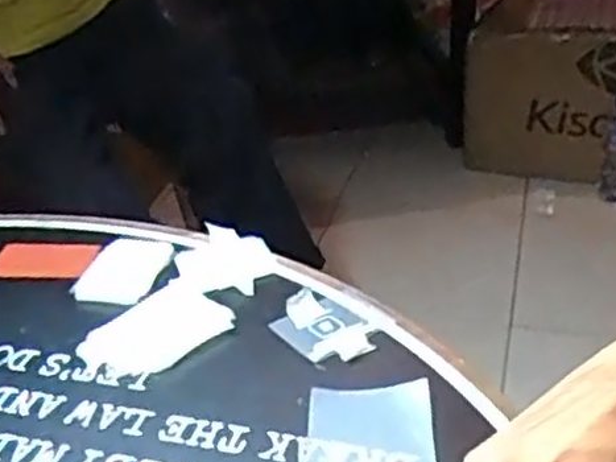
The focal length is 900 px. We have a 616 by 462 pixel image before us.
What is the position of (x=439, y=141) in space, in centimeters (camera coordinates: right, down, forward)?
(31.2, -21.1, 214.1)

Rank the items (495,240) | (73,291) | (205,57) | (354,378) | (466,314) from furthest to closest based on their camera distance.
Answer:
(495,240)
(466,314)
(205,57)
(73,291)
(354,378)

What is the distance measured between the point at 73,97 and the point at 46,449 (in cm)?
89.6

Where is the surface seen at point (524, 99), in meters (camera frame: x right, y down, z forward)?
(0.452, -0.274, 1.898)

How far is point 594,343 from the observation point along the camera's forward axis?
5.154ft

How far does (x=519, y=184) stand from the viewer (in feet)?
6.66

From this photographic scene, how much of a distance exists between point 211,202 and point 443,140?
2.278 ft

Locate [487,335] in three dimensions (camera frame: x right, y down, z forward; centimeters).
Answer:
(33.3, 19.5, 167.3)

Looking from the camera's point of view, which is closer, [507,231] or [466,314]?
[466,314]

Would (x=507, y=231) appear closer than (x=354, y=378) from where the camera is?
No

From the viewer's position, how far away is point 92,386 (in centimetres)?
60.4

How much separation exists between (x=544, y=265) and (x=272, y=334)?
124.0 cm

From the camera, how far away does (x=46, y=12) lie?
51.64 inches

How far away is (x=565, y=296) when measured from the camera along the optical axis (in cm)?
169.1

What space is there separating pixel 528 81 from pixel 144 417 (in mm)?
1475

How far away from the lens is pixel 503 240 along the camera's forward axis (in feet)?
6.26

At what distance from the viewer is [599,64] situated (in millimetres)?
1822

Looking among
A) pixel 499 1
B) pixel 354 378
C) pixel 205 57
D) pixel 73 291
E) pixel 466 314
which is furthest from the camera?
pixel 499 1

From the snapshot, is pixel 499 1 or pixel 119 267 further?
pixel 499 1

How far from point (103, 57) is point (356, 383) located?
3.090 ft

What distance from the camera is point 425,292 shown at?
178.0 cm

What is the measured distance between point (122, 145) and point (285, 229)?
443 mm

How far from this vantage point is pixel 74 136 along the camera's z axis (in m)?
1.39
